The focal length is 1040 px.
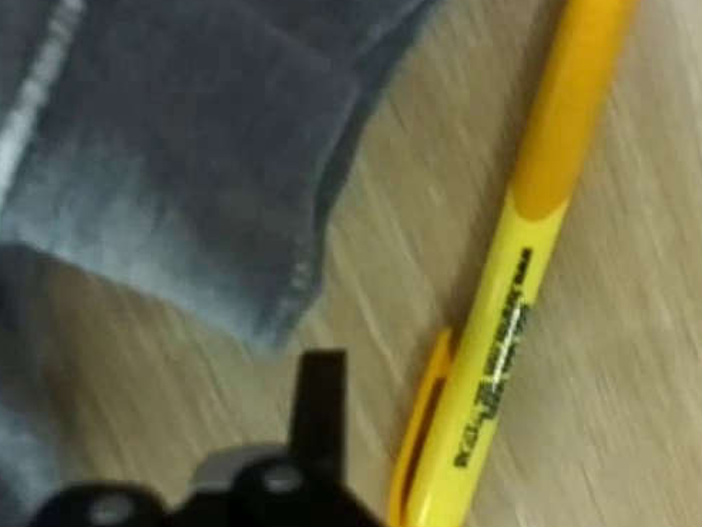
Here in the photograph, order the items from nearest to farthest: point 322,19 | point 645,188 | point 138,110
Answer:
1. point 138,110
2. point 322,19
3. point 645,188

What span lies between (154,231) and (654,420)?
10.2cm

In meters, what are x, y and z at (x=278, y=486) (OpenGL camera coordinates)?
(-0.008, -0.026, -0.119)

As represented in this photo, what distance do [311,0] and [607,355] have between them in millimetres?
81

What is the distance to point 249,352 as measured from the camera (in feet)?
0.606

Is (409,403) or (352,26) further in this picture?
(409,403)

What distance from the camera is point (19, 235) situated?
0.136 m

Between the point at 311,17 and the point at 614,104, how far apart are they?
54 millimetres

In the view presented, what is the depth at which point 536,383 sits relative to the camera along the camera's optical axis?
18.7cm

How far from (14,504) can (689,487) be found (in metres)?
0.119

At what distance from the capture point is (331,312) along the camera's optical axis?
183mm

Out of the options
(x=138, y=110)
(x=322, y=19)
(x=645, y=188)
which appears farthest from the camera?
(x=645, y=188)

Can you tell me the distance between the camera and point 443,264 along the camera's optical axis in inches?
7.11

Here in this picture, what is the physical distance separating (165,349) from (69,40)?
0.068 metres

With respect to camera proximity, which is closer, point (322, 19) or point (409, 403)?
point (322, 19)

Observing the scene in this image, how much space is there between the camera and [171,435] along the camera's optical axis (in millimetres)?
189

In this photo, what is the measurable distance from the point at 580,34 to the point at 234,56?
55 millimetres

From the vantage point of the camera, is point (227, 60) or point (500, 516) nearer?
point (227, 60)

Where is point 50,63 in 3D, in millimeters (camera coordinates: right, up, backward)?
(-37, 25, -130)

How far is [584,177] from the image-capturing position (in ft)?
0.582

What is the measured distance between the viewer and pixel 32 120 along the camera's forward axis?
129 mm

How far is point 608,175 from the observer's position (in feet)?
0.581

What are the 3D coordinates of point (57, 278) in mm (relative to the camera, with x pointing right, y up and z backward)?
(-51, -3, -181)
